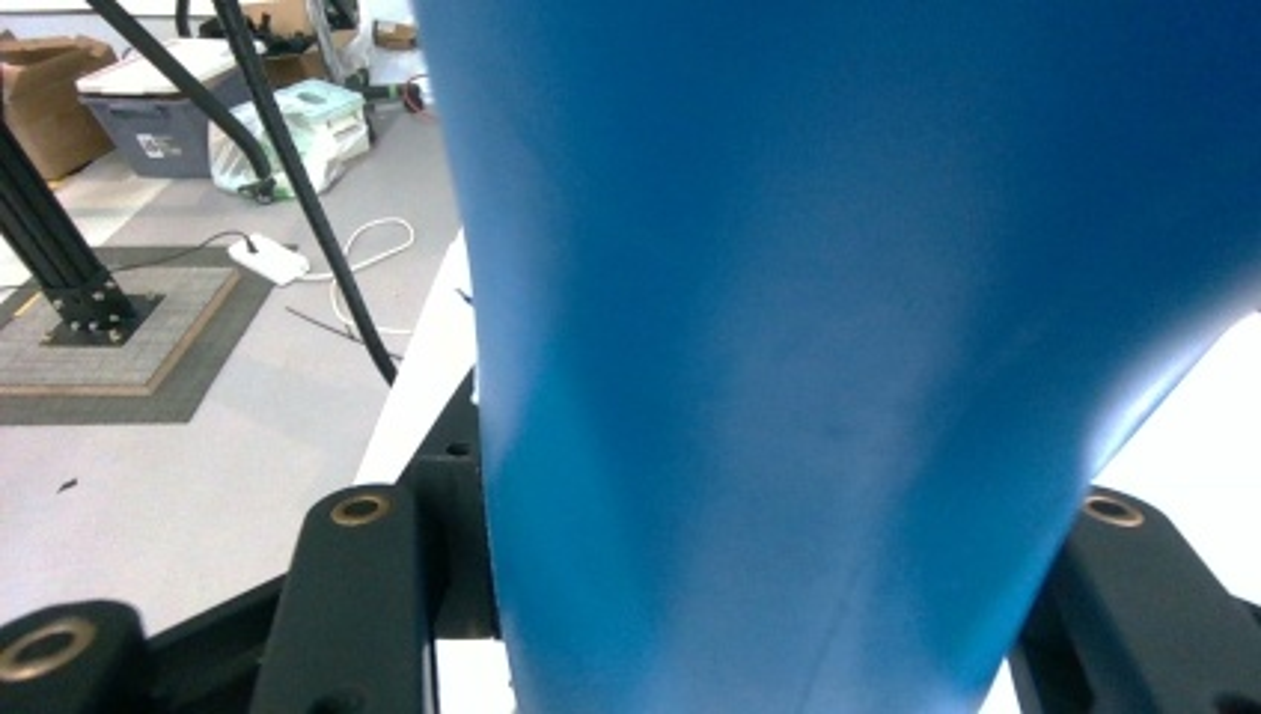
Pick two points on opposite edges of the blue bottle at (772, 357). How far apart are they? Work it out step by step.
True span ~ 5.6 cm
Opposite edges: (480, 357), (1197, 357)
Span in pixels = 1197 - 480 = 717 px
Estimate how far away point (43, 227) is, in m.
1.254
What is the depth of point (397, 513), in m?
0.075
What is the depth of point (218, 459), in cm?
121.8
